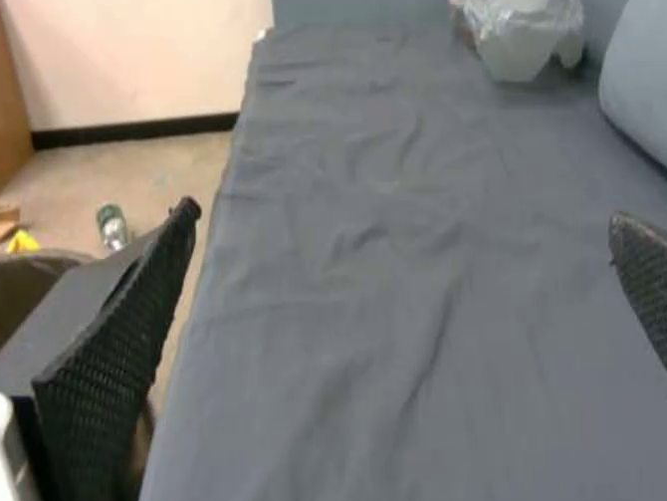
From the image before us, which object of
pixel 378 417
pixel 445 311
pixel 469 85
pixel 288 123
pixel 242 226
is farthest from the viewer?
pixel 469 85

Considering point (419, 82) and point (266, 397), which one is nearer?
point (266, 397)

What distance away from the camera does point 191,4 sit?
1.473 m

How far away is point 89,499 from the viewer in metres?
0.085

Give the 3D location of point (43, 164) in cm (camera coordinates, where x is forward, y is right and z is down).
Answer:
(150.4, -86.4, -19.3)

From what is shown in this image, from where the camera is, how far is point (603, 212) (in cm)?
49.4

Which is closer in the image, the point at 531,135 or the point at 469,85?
the point at 531,135

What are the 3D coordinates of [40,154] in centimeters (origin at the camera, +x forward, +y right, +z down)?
(155.7, -90.4, -22.3)

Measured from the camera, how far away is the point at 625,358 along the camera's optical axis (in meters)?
0.341

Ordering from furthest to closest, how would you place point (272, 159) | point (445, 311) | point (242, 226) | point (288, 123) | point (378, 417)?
1. point (288, 123)
2. point (272, 159)
3. point (242, 226)
4. point (445, 311)
5. point (378, 417)

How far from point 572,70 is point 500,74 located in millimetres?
194

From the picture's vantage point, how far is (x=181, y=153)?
1.512m

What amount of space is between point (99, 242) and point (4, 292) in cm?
59.4

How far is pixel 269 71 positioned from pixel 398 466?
2.414 ft

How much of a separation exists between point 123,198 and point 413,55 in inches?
31.88

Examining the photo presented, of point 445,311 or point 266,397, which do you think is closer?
point 266,397

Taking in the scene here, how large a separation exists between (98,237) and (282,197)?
79.3 centimetres

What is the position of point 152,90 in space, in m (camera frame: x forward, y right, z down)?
(1.561, -0.565, -0.380)

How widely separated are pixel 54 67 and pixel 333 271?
1432 mm

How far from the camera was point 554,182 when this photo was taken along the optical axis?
1.803ft

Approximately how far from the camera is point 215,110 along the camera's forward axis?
1.602 metres

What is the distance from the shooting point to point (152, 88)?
155.8 centimetres

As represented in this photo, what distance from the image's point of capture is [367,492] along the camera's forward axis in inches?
10.91
